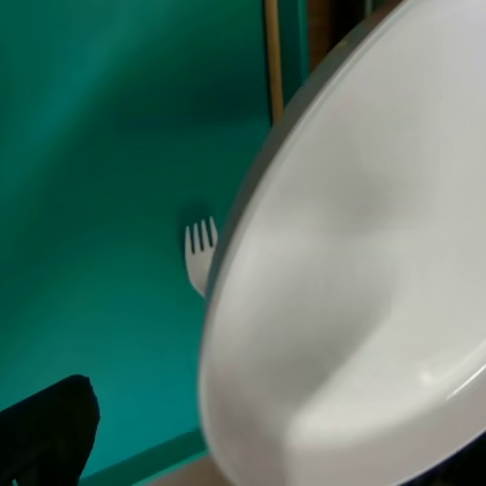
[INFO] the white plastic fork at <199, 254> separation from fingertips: 19.5 centimetres.
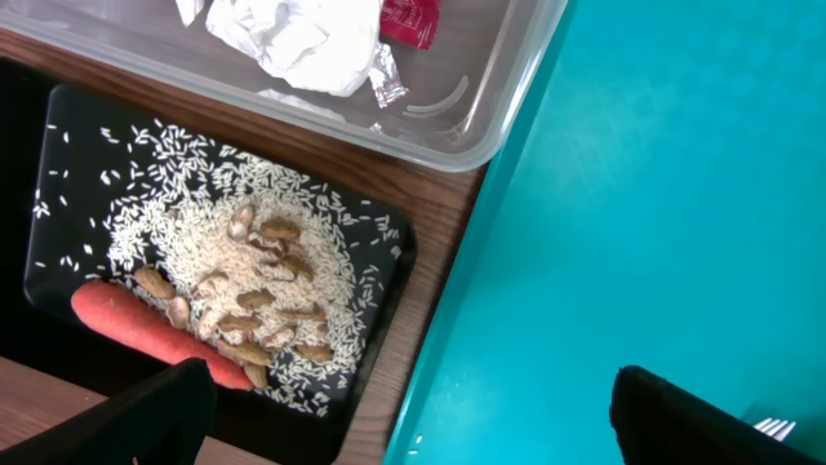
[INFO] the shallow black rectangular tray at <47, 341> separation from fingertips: 33.5 centimetres.
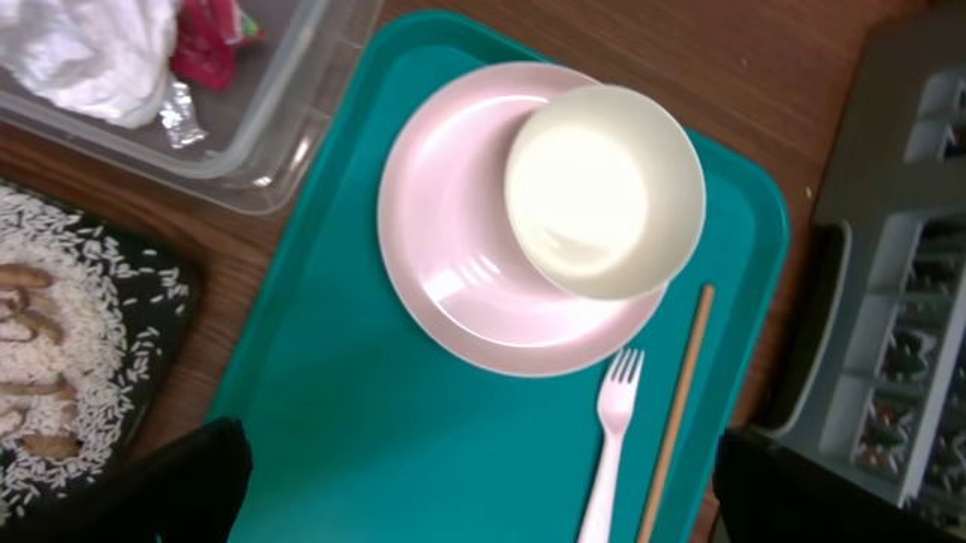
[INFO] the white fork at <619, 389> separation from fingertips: 24.1 centimetres.
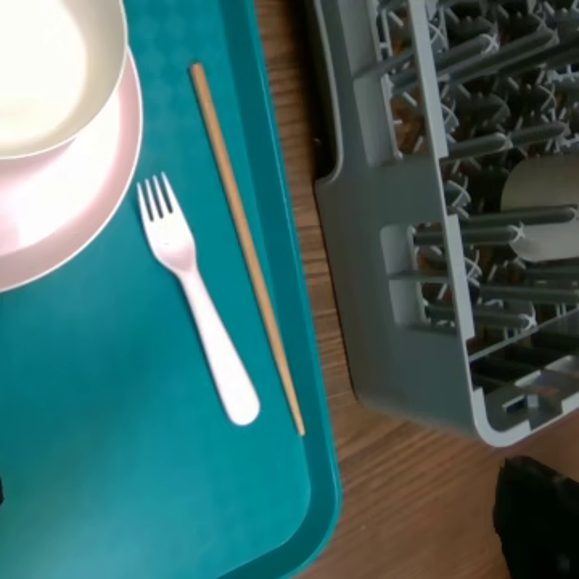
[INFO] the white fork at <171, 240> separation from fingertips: 21.7 centimetres.
